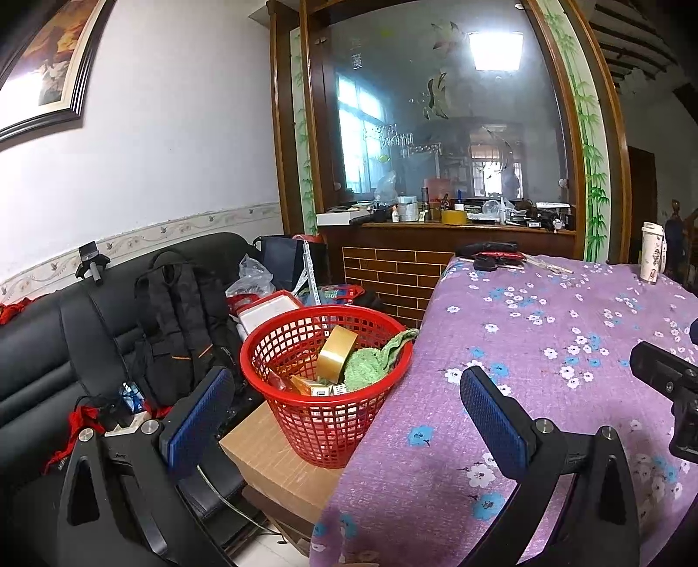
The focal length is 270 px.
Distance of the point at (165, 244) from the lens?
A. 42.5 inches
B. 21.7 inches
A
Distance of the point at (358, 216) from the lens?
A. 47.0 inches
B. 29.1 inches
A
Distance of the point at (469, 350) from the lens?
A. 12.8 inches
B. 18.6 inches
A
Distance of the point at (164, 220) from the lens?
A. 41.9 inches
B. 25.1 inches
A
